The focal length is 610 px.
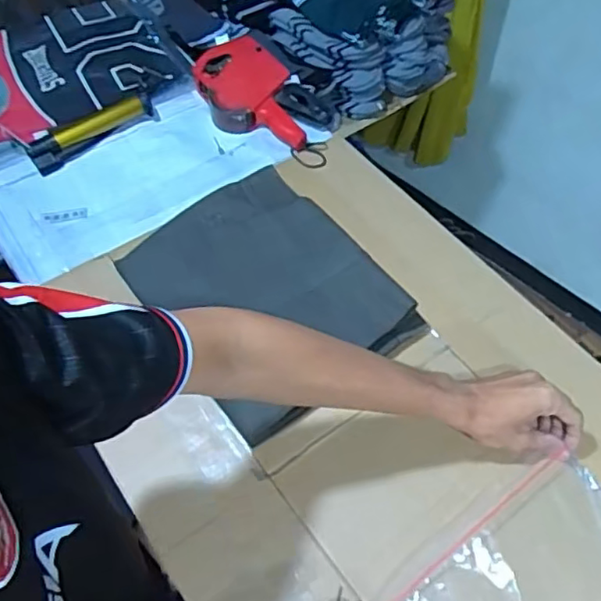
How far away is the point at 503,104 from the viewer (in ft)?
5.935

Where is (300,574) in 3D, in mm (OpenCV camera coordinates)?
(0, 257, 577)

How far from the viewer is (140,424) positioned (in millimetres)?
638

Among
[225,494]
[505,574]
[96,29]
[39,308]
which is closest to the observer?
[39,308]

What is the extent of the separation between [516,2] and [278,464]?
153.5 cm

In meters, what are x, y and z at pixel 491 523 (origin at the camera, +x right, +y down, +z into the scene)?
(0.182, 0.212, 0.584)

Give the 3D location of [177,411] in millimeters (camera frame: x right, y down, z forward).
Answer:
(-130, 118, 649)

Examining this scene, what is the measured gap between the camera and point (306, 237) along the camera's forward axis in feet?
2.528

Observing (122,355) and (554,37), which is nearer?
(122,355)

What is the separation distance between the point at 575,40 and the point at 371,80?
0.891m

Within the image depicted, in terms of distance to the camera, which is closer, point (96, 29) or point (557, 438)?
point (557, 438)

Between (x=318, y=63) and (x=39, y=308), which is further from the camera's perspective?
(x=318, y=63)

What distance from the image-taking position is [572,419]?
614mm

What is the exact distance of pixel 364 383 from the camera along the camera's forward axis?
53.3 centimetres

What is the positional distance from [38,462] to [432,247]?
528 mm

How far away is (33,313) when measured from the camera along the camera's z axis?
1.095ft

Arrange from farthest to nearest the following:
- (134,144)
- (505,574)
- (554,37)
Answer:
(554,37) > (134,144) > (505,574)

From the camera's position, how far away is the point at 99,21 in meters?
1.029

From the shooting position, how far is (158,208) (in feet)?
2.733

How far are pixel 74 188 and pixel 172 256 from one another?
0.665ft

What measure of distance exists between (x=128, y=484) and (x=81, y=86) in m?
0.653

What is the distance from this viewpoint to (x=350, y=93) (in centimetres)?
109.8

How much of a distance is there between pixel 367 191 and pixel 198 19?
1.949 ft
